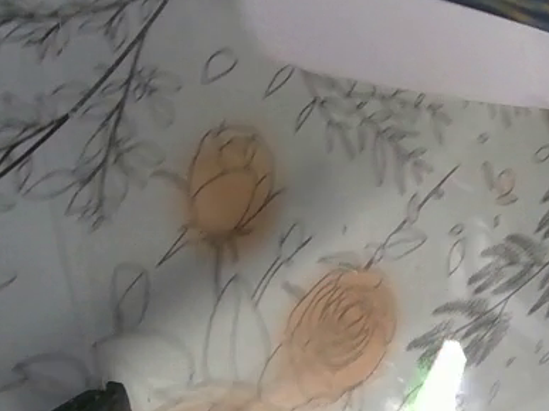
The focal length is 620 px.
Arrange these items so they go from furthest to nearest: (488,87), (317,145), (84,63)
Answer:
(488,87), (317,145), (84,63)

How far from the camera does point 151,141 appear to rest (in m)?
0.10

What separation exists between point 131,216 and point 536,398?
0.12m

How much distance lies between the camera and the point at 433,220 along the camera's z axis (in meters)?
0.13

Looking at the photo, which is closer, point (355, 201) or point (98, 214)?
point (98, 214)

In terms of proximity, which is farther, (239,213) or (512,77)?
(512,77)

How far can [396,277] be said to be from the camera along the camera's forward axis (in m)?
0.13

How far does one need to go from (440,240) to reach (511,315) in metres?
0.04

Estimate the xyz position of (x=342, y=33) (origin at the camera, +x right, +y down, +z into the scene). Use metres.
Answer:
(0.013, -0.033, 0.117)

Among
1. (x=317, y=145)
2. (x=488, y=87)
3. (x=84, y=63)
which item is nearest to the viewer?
(x=84, y=63)

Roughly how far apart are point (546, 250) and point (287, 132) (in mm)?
86

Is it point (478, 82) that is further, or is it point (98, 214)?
point (478, 82)

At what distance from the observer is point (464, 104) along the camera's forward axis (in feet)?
0.44

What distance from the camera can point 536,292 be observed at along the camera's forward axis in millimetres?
156

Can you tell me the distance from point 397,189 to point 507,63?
0.145 ft

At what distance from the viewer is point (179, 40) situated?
10.2 cm

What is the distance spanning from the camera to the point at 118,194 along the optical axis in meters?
0.10

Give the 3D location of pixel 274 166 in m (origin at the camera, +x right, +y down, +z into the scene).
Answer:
(0.000, -0.007, 0.113)

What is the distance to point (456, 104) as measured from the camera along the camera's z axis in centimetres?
13.4

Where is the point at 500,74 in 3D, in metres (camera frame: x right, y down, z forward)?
(0.054, -0.031, 0.140)

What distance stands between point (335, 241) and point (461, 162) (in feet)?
0.12

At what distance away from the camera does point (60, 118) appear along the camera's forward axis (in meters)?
0.10

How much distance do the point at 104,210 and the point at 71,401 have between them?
28 mm
